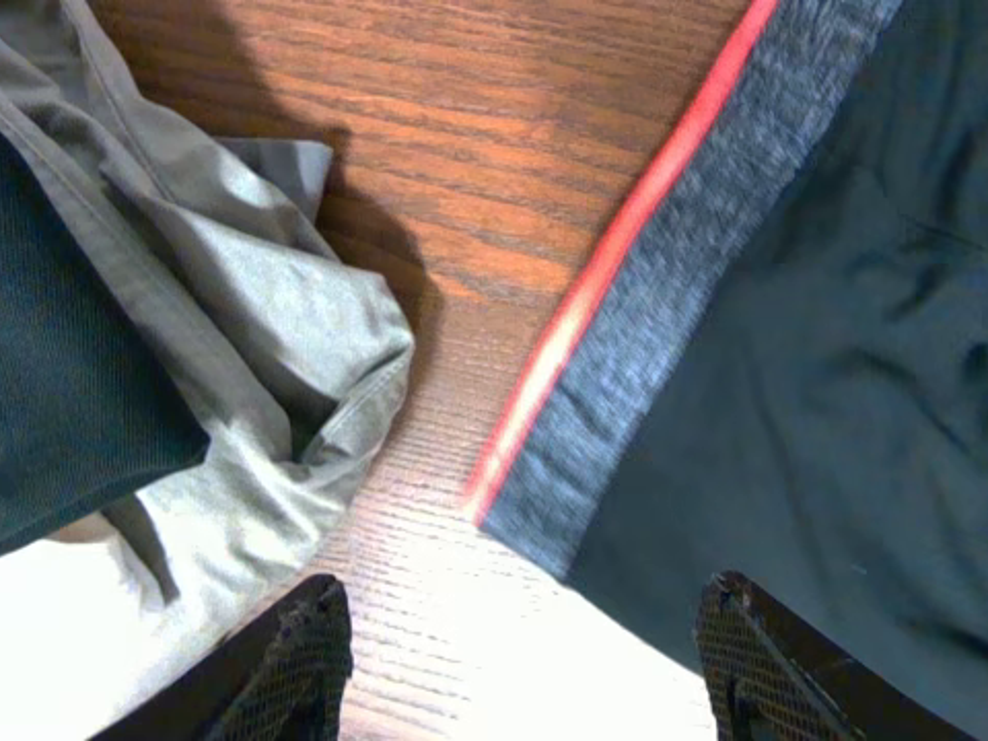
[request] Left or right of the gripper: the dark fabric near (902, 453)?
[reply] The answer is right.
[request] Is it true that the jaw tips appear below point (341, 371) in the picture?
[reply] Yes.
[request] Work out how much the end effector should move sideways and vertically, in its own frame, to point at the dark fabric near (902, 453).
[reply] Move the gripper 14.1 cm to the right and 6.4 cm down.
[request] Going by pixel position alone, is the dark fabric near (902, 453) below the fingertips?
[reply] No.
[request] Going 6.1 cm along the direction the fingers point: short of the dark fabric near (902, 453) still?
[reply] yes
